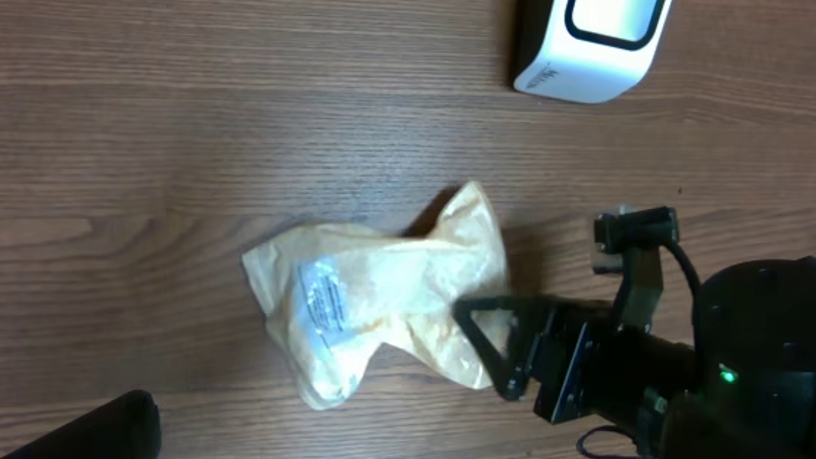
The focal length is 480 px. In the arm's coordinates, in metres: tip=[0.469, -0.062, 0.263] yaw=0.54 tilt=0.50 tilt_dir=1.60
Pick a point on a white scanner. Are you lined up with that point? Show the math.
White scanner: pixel (588, 22)
Going straight down, the gripper lands at: (312, 290)
Error right in the picture ≈ 0.182 m
Error up in the picture ≈ 0.185 m
Picture right, in the arm's axes = (cos(yaw), sin(yaw)) = (cos(0.54), sin(0.54)) = (0.858, 0.514)
Picture up, in the arm's axes = (-sin(yaw), cos(yaw)) = (-0.514, 0.858)
Move = error right · picture right + error up · picture up = 0.182 · (0.858, 0.514) + 0.185 · (-0.514, 0.858) = (0.061, 0.252) m
New position = tip + move = (0.469, -0.062) + (0.061, 0.252) = (0.530, 0.190) m
Distance to move = √(0.061² + 0.252²) = 0.259 m
Lined up (within 0.02 m)? 0.259 ≥ 0.02, so no
